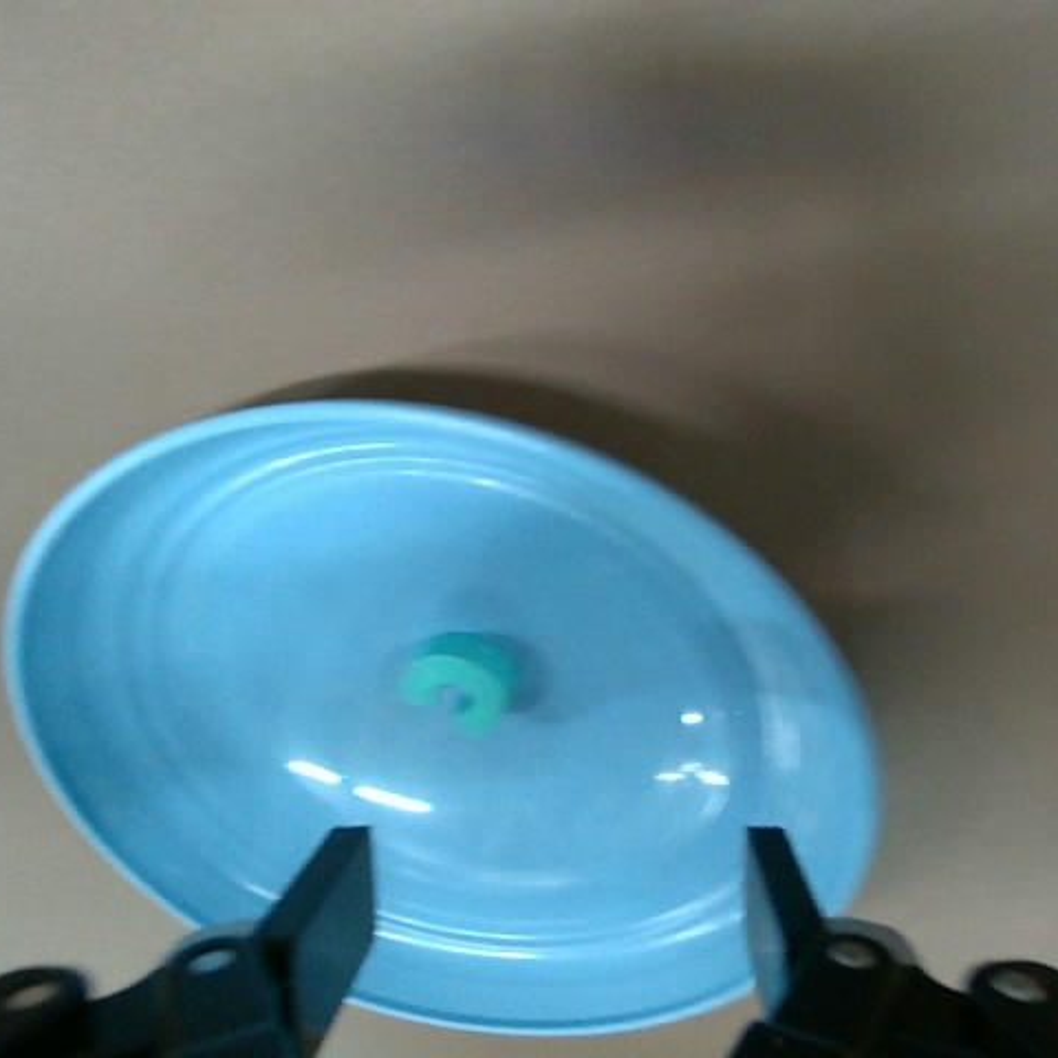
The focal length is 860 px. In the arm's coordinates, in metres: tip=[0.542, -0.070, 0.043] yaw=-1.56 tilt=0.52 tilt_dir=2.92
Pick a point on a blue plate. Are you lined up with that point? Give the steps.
Blue plate: pixel (166, 640)
Spot straight below the gripper: (591, 702)
Gap right in the image ≈ -0.103 m
Gap up in the image ≈ 0.010 m
Image right, in the arm's axes = (cos(yaw), sin(yaw)) = (cos(-1.56), sin(-1.56)) = (0.011, -1.000)
Image up, in the arm's axes = (-sin(yaw), cos(yaw)) = (1.000, 0.011)
Move = gap right × image right + gap up × image up = -0.103 × (0.011, -1.000) + 0.010 × (1.000, 0.011) = (0.009, 0.103) m
Target = tip + move = (0.542, -0.070) + (0.009, 0.103) = (0.551, 0.033) m
Length of the move = √(0.009² + 0.103²) = 0.103 m
Lined up (within 0.02 m)? 0.103 ≥ 0.02, so no
